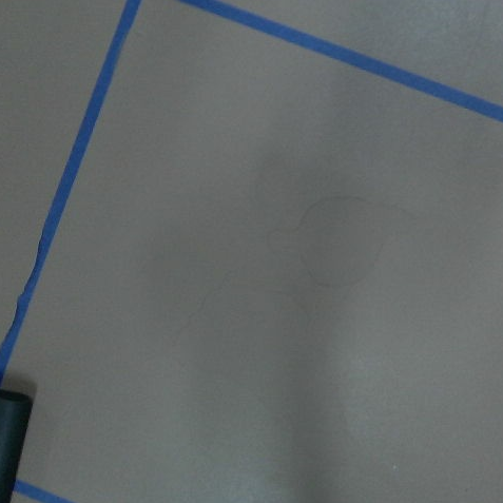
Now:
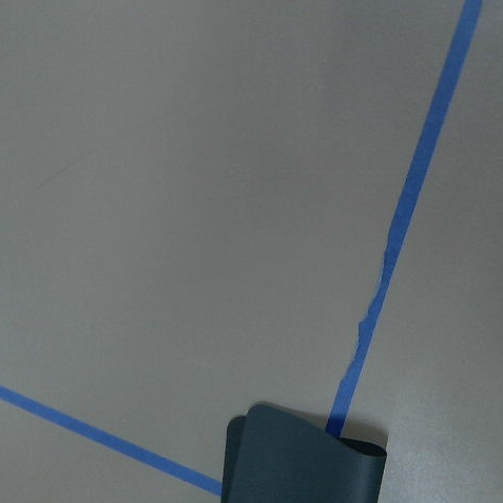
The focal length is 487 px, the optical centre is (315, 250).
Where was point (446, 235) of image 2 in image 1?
[87, 230]
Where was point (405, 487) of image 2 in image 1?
[48, 430]
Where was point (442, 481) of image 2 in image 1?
[77, 424]
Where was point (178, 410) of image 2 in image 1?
out of view
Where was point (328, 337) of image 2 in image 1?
out of view
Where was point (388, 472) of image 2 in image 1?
[35, 419]
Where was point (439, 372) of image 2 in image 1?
[78, 337]
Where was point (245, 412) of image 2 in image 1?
out of view
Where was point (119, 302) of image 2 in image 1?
out of view
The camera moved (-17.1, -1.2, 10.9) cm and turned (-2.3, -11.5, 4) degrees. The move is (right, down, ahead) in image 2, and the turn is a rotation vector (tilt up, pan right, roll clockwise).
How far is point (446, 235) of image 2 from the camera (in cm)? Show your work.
Same point in image 1: (87, 230)
Lens distortion: small
Corrected for the turn = (87, 230) rotated by (2.3, 11.5, -4) degrees = (196, 224)
Disparity in x = 196 − 446 = -250 px
Pixels from centre = 196 − 315 = -119 px
Depth = (focal length × move right − pixels from centre × move ahead) ÷ disparity = (487 × (-17.1) − (-119) × 10.9) ÷ (-250) = (-8327.7 − (-1297.1)) ÷ (-250) = -7030.6 ÷ (-250) = 28.1 cm
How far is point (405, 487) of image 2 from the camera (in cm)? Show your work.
Same point in image 1: (48, 430)
Lens distortion: small
Corrected for the turn = (48, 430) rotated by (2.3, 11.5, -4) degrees = (177, 408)
Disparity in x = 177 − 405 = -228 px
Pixels from centre = 177 − 315 = -138 px
Depth = (focal length × move right − pixels from centre × move ahead) ÷ disparity = (487 × (-17.1) − (-138) × 10.9) ÷ (-228) = (-8327.7 − (-1504.2)) ÷ (-228) = -6823.5 ÷ (-228) = 29.9 cm
